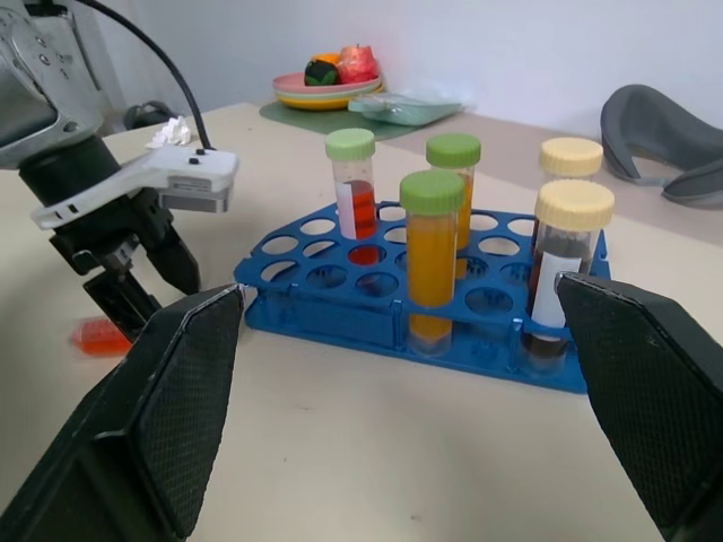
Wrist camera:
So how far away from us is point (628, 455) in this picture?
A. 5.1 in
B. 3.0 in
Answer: B
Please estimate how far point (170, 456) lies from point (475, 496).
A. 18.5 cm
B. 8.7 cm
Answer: A
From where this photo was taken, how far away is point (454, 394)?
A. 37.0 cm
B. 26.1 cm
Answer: B
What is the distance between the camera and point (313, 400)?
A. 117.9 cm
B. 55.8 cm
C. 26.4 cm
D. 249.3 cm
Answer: C
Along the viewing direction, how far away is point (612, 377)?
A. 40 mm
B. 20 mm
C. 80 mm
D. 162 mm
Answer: C
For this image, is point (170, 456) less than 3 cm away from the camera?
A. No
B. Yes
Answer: A
